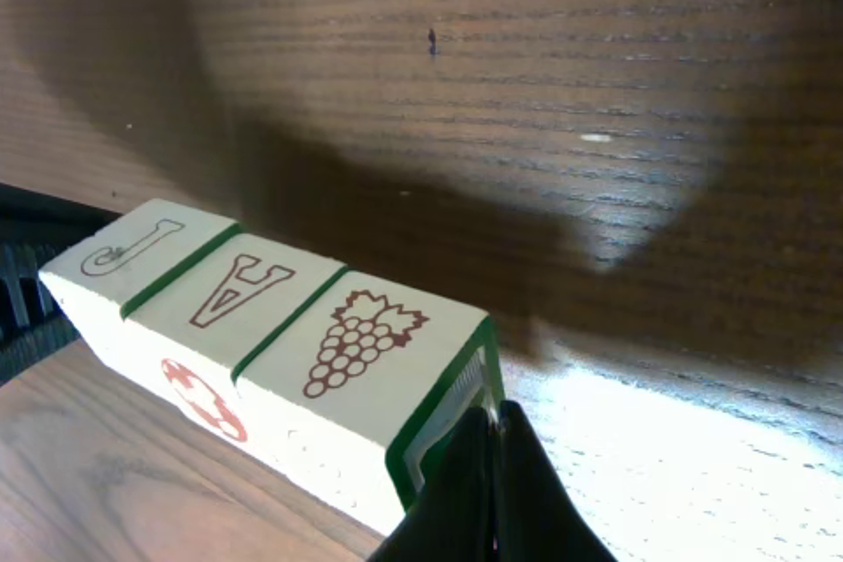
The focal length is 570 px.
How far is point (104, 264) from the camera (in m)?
0.112
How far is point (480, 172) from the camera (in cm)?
11.2
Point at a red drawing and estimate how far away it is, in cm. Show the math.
Pixel: (374, 325)
Endpoints: (308, 395), (391, 304)
Apparent size = √((391 − 308)² + (395 − 304)²) = 123 px
Physical size ≈ 2.0 cm
Distance from the camera = focal length × physical size ÷ apparent size = 570 × 2.0 ÷ 123 = 9.3 cm
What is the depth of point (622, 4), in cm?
9.2
